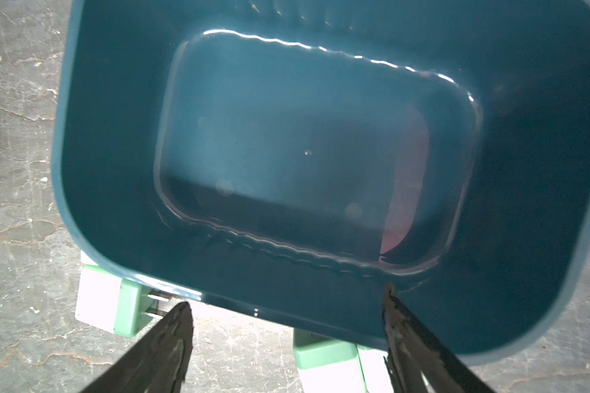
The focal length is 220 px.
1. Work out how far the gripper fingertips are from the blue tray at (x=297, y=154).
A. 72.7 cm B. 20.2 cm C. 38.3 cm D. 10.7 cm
D
